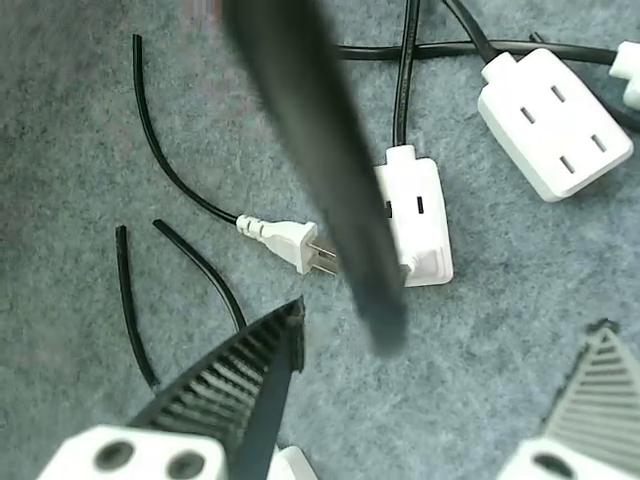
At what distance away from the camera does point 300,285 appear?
211 mm

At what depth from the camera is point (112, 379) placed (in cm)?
25.3

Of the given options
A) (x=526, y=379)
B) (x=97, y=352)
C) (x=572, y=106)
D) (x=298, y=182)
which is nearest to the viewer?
(x=572, y=106)

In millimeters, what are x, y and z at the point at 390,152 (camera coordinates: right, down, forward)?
(29, -35, 183)

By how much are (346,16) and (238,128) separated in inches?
2.77

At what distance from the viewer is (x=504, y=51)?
0.571 ft

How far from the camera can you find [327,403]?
0.208 metres

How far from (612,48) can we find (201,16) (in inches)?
7.09

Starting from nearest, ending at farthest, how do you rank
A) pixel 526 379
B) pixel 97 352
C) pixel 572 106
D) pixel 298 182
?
pixel 572 106, pixel 526 379, pixel 298 182, pixel 97 352

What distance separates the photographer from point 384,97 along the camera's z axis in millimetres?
194

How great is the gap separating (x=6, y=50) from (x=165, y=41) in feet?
0.391

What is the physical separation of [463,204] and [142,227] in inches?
6.45

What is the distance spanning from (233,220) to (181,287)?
51 mm

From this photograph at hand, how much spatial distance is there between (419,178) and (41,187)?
0.222 m

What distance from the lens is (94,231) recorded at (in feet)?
0.833

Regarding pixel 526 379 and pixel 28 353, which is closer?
pixel 526 379

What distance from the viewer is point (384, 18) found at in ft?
0.633

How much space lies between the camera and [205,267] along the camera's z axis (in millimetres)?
224

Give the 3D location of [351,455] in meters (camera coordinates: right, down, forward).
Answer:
(0.015, 0.098, 0.205)

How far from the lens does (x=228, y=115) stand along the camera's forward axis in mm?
221

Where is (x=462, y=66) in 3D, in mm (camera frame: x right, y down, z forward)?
(58, -70, 183)

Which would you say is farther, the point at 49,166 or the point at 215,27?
the point at 49,166

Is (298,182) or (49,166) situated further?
(49,166)
